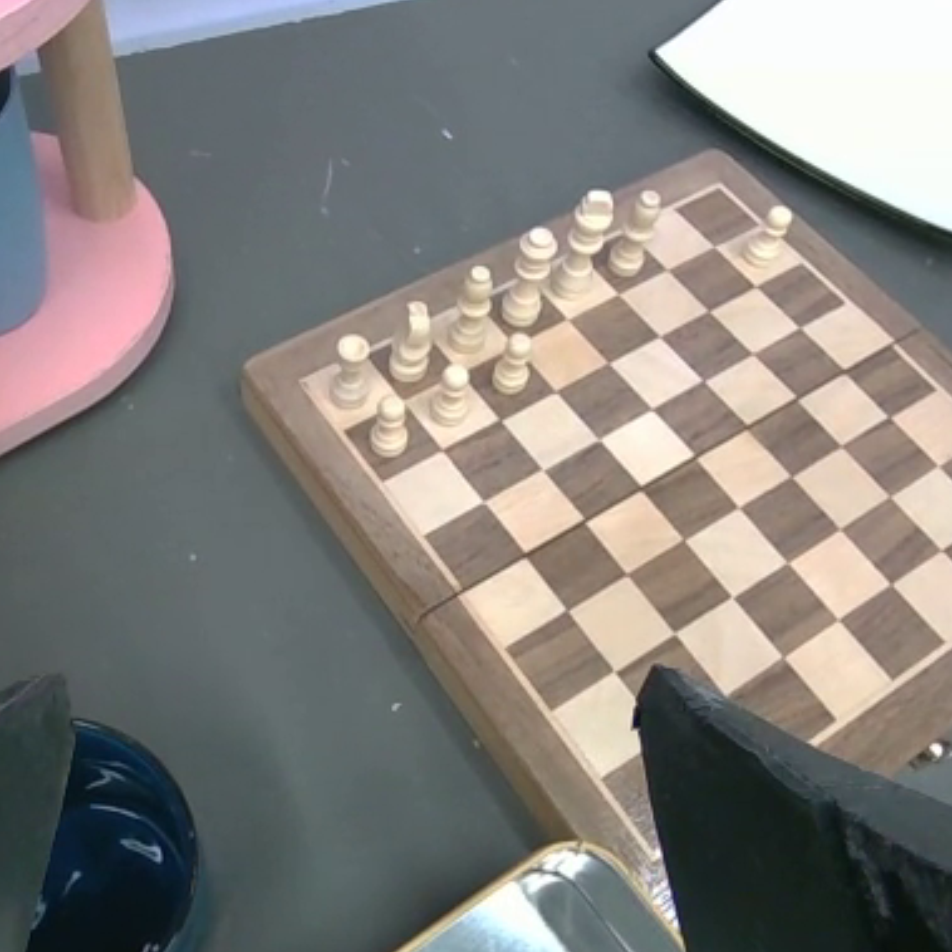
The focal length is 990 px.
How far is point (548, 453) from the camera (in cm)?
41.7
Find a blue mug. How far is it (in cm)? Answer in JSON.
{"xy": [116, 928], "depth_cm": 34.6}
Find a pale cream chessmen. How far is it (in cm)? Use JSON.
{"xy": [573, 275], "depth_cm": 44.9}
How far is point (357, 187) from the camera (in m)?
0.519
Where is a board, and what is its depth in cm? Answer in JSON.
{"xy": [747, 483], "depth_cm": 41.5}
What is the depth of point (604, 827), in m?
0.347
